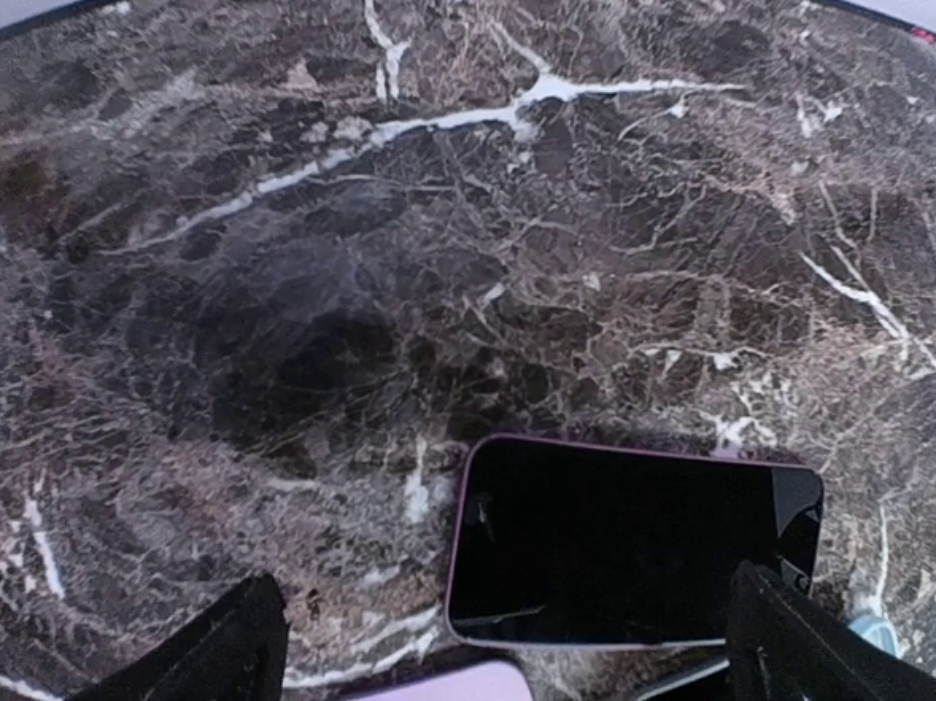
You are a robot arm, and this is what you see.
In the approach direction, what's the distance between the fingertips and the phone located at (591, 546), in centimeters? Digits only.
6.2
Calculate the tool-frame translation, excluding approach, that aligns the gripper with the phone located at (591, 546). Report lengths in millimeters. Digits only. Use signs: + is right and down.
+29, +49
